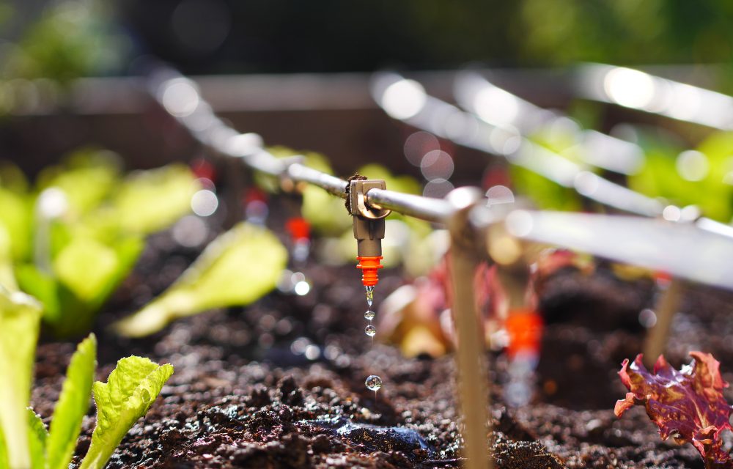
Check if the wooden stake at pixel (662, 321) is closer to camera than the sunlit leaf at pixel (83, 179). Write 1 for yes and 0 for no. -> 1
I want to know how far the young seedling at pixel (91, 232) is from the wooden stake at pixel (662, 321). -> About 237 mm
Quick one: depth of the surface at (243, 244)? -> About 438 mm
Could you check if the young seedling at pixel (91, 232) is closer to the camera than 1100 mm? Write 1 for yes and 0 for no. -> 1
What's the z-distance of the plastic barbed connector at pixel (366, 227) from the camera? -> About 322 mm
Estimate the distance between the camera and the surface at (556, 389). -> About 450 mm
The surface at (668, 399): more than 600 mm from the lens or not? Write 1 for yes and 0 for no. -> 0
Find the distance between the surface at (396, 312) and the camera. -> About 474 mm
